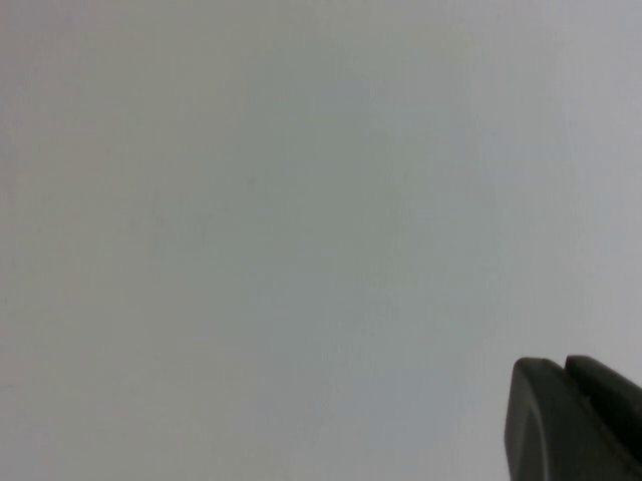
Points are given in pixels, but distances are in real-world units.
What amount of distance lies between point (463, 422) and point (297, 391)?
12.4 centimetres

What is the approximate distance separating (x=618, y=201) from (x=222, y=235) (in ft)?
0.953

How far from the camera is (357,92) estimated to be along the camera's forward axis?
442 mm

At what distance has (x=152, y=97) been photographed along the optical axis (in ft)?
1.463

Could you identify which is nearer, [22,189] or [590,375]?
[590,375]

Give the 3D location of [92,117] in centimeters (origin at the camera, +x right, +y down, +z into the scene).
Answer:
(-16.4, -9.6, 44.8)

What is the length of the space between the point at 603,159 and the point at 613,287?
0.093 m

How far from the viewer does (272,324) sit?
0.448 meters

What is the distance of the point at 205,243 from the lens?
17.63 inches

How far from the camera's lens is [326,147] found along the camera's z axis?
0.444m

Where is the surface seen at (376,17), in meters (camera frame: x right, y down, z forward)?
(0.043, -0.169, 0.444)

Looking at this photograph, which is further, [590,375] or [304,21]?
[304,21]

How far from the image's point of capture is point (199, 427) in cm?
45.1

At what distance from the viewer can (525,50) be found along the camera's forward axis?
1.454 ft

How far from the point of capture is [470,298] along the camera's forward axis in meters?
0.446

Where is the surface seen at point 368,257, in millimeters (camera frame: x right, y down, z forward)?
(38, 6, 446)

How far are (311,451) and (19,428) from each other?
21.8cm

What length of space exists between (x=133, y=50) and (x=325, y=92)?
0.143 m

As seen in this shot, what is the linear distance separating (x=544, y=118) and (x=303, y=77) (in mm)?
178

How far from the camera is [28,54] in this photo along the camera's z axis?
1.462 ft
